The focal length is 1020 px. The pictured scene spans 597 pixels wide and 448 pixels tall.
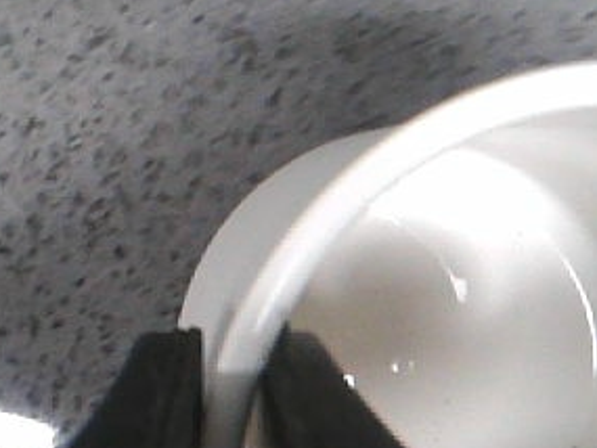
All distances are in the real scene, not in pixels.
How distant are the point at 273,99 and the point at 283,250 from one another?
0.092 meters

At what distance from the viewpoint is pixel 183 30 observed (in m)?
0.194

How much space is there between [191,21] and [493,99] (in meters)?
0.096

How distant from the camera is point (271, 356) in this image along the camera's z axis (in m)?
0.111

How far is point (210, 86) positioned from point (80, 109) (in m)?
0.025

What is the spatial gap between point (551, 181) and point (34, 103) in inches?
3.72

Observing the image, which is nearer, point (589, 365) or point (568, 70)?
point (568, 70)

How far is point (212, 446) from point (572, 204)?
92 mm

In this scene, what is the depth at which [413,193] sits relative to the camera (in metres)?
0.184

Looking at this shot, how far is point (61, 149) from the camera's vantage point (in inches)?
7.54

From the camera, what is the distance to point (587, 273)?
0.610 feet

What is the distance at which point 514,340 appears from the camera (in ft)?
0.624

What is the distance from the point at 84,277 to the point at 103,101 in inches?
1.32

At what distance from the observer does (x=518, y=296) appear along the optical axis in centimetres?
18.9

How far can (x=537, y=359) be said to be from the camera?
19.0 centimetres

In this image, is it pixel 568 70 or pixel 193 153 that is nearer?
pixel 568 70

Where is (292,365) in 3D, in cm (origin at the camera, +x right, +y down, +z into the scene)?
(-0.1, 1.5, 10.8)

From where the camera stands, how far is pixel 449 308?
0.190 meters

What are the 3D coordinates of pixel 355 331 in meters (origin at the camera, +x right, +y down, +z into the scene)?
(0.010, 0.019, 0.189)

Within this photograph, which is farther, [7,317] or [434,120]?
[7,317]

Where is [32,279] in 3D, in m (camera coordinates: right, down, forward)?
(-0.050, 0.011, 0.192)
